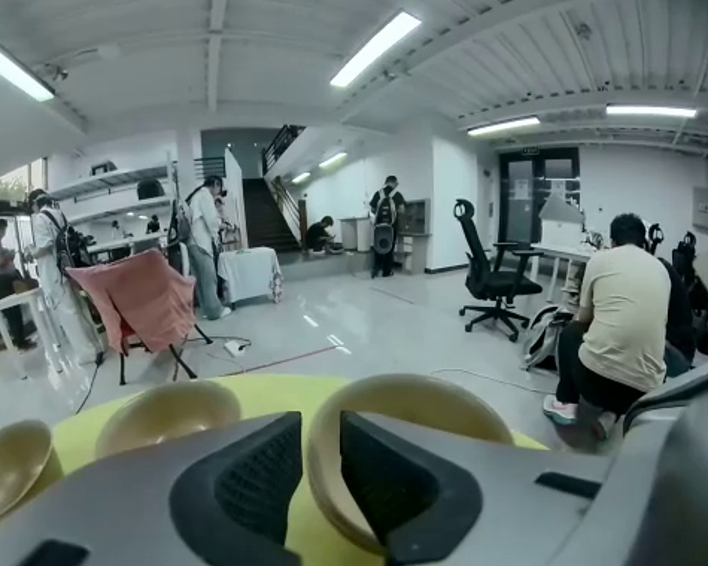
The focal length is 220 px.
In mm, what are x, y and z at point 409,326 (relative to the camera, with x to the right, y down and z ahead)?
(518, 404, 2084)

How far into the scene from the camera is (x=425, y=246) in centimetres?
409.7

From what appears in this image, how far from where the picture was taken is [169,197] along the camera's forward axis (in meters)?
2.153

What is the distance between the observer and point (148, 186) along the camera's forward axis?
2.004 meters

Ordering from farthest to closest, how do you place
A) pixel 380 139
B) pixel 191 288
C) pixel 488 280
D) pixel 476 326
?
pixel 380 139 > pixel 476 326 > pixel 488 280 > pixel 191 288

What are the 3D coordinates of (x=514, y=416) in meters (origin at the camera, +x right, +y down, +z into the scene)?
(0.914, 0.706, 1.022)

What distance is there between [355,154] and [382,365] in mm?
5044

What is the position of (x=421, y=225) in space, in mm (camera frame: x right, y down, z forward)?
(1220, -1040, 4069)

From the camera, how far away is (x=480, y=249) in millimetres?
1785

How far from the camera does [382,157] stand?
4.494 meters

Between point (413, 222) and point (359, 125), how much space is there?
204.6 cm

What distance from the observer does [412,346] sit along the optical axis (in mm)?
1745

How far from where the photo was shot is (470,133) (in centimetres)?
344.4

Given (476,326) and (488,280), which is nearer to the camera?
(488,280)

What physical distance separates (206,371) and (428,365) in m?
1.564

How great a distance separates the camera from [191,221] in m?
1.878

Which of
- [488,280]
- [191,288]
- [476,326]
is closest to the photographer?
[191,288]

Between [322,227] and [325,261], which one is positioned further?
[322,227]

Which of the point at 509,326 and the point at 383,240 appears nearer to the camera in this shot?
the point at 509,326

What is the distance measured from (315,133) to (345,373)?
475.4 cm

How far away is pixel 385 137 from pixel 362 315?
3.944m

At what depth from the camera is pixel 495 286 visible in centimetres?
176.9

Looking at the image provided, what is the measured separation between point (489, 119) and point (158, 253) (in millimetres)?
5063
